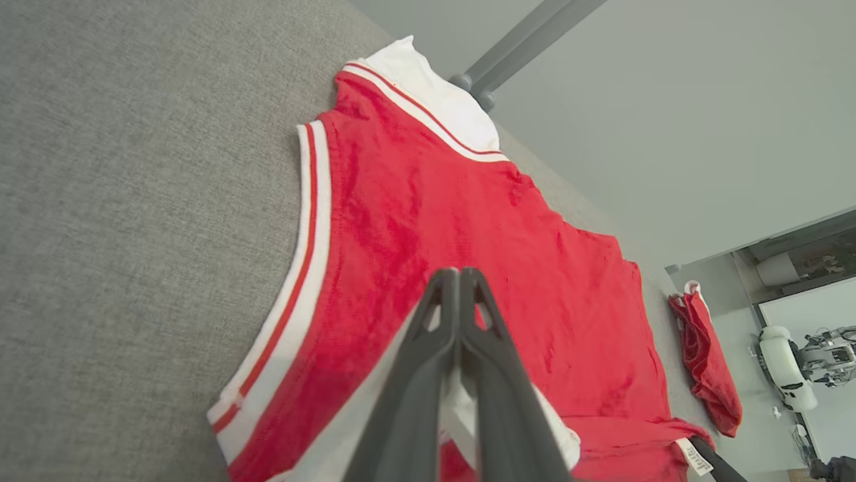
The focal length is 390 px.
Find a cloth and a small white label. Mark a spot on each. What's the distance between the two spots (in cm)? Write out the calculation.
Cloth: at (714, 389), depth ~ 48.5 cm
Small white label: at (693, 451), depth ~ 36.6 cm
Difference across the image ~ 10.6 cm
Depth difference = 48.5 - 36.6 = 11.9 cm
Total distance = sqrt(difference across the image**2 + depth difference**2) = sqrt(10.6**2 + 11.9**2) = 15.9 cm
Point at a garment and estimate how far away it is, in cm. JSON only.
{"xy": [422, 204], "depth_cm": 24.4}
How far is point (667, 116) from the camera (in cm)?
77.4
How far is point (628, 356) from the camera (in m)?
0.379
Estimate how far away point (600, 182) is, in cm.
93.9
